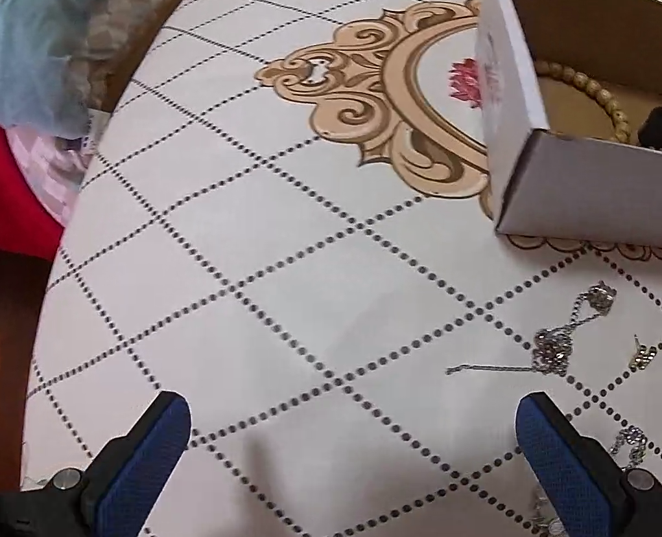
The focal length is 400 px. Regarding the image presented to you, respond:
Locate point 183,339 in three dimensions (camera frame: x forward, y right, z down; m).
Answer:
(0.168, -0.066, 0.032)

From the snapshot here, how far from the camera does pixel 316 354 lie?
0.156 metres

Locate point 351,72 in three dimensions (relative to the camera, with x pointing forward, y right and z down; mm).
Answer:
(212, 11, -114)

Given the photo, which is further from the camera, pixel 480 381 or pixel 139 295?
pixel 139 295

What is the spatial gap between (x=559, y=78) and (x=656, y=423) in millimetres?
191

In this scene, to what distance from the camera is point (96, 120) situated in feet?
1.069

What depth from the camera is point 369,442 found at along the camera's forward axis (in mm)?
140

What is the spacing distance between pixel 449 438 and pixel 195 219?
6.03 inches

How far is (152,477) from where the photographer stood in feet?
0.275

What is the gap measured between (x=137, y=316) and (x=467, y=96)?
20.4 cm

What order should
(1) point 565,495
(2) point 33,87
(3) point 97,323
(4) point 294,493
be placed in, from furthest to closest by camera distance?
(2) point 33,87, (3) point 97,323, (4) point 294,493, (1) point 565,495

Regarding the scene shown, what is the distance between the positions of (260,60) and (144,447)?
23.1 centimetres

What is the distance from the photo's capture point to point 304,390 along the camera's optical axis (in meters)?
0.152

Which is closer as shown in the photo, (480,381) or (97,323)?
(480,381)

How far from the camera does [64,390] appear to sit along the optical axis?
0.553ft

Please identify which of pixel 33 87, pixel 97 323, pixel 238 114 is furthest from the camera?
pixel 33 87

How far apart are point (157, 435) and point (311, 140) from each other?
156 millimetres

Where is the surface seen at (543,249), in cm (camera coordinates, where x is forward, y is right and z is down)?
(15.6, 9.2, -0.9)

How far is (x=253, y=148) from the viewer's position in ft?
0.659

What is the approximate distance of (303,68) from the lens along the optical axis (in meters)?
0.220

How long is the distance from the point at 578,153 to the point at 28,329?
100.1cm

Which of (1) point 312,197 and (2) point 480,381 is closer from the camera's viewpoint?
(2) point 480,381

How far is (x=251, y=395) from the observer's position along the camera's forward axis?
6.08 inches
